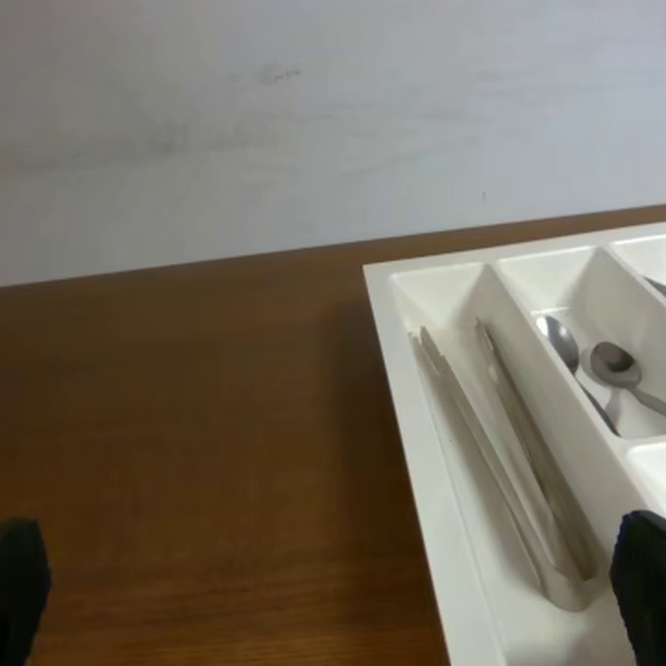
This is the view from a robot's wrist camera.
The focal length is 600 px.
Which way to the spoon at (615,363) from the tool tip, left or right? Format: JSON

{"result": "right"}

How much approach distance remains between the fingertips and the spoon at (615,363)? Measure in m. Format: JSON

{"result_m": 0.264}

